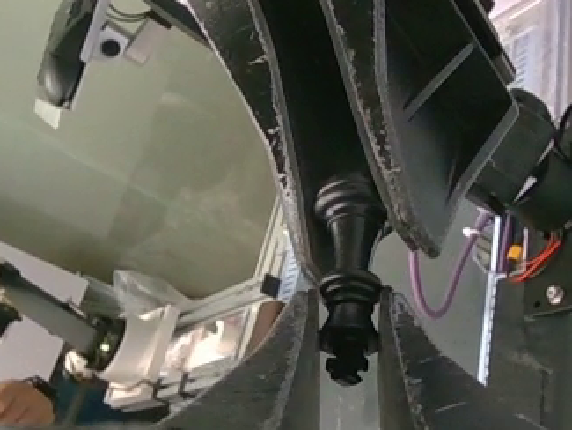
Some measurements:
Comparing the spot at (546, 272) and the spot at (122, 367), the smaller distance from the camera belongs to the spot at (546, 272).
The photo places the spot at (393, 388) at a depth of 92 mm.
In camera coordinates, the spot at (22, 154) has a depth of 1720 mm.
From where the picture was taken, the spot at (46, 247) is about 2024 mm away.
When the spot at (486, 291) and the spot at (527, 122) are compared by distance to the camera, the closer is the spot at (527, 122).
